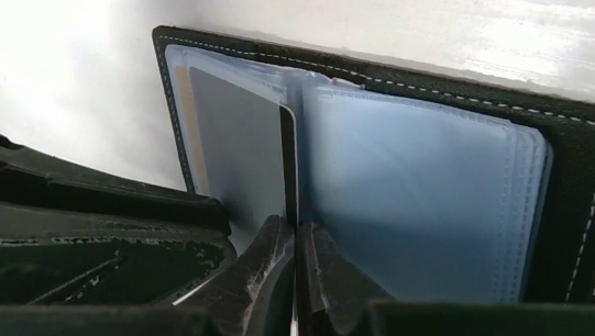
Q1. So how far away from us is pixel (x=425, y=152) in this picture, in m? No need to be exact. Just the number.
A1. 0.11

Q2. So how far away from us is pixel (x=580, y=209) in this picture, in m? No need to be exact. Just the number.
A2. 0.09

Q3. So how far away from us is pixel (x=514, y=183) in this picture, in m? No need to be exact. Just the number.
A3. 0.10

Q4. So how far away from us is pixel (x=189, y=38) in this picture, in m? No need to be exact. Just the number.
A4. 0.17

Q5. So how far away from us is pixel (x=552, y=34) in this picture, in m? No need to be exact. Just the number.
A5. 0.09

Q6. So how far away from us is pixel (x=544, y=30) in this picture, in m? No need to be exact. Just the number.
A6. 0.09

